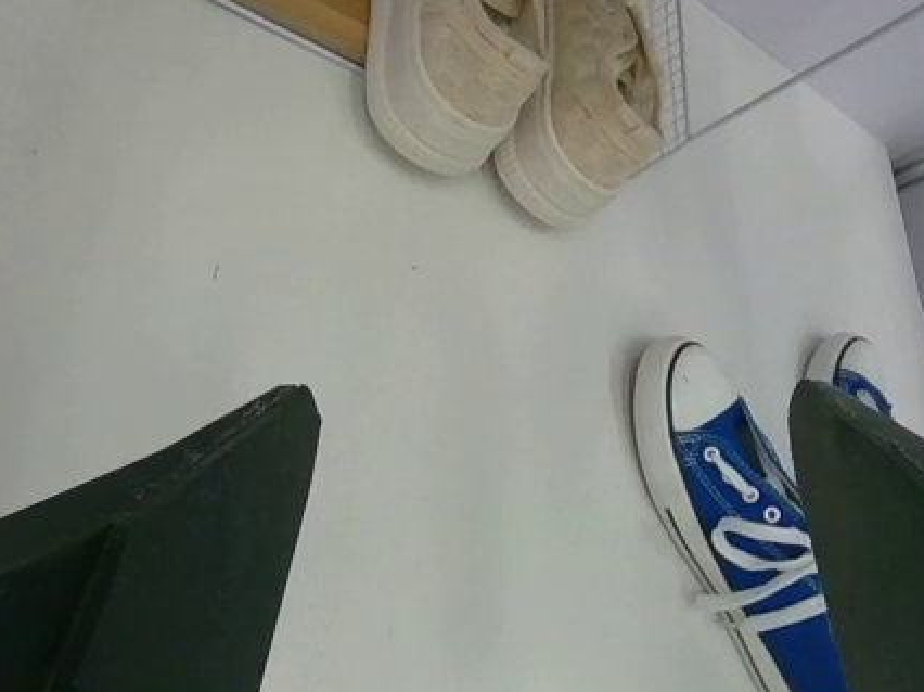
gripper needs to line up with the blue shoe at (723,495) — move left or right?
Options: right | left
Answer:
right
Do your fingertips sit right of the white sole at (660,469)?
Options: Yes | No
Answer:
No
